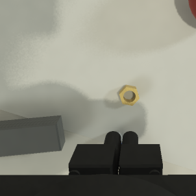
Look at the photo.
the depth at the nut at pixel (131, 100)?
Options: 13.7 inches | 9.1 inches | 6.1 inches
9.1 inches
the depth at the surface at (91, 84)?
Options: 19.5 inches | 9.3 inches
9.3 inches
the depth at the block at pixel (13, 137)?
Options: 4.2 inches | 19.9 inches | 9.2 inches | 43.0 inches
9.2 inches
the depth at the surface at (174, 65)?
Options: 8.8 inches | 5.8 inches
8.8 inches
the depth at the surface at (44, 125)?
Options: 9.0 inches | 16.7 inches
9.0 inches
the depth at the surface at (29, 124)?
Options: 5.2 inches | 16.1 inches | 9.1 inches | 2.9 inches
9.1 inches
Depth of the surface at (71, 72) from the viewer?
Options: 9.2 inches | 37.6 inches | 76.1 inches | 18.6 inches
9.2 inches
